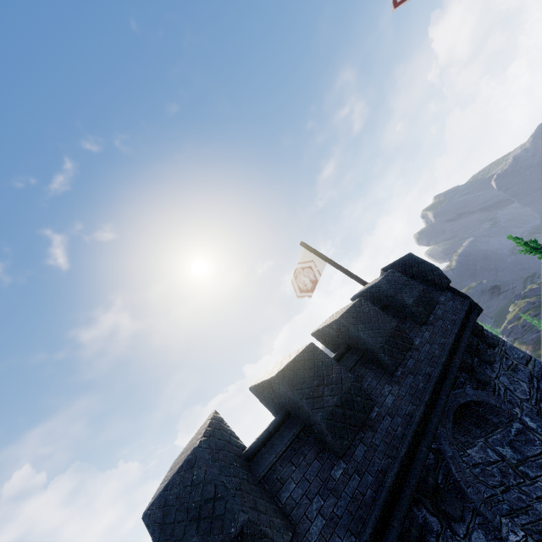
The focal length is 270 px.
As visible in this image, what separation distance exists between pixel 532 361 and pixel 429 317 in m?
3.70

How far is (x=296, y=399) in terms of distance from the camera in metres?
5.18

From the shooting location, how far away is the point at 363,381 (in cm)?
637

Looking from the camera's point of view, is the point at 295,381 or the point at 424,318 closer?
the point at 295,381

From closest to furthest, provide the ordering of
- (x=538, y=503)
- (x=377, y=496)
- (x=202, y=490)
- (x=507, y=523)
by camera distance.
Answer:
1. (x=202, y=490)
2. (x=377, y=496)
3. (x=507, y=523)
4. (x=538, y=503)

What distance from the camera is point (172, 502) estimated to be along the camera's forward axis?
13.2ft

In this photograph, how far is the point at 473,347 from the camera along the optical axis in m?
8.41

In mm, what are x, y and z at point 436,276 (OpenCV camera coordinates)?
(6310, 210, 10328)

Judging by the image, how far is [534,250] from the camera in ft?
36.1

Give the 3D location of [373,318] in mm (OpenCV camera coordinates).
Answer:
(2773, 1300, 7363)

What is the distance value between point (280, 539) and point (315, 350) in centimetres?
320

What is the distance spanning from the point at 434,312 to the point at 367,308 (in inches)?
119

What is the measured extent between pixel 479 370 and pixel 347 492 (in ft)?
19.9

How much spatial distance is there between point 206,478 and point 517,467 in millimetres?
8725

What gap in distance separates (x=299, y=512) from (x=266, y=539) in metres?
0.84

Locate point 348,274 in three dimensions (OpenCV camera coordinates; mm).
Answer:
(3404, 167, 11906)

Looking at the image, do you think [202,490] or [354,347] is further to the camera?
[354,347]

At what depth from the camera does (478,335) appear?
360 inches

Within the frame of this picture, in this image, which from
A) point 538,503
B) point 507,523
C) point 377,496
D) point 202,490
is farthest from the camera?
point 538,503

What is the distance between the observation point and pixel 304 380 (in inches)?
216

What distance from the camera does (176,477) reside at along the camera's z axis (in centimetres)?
412

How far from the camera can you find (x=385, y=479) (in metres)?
4.86

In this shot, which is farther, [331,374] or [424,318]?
[424,318]
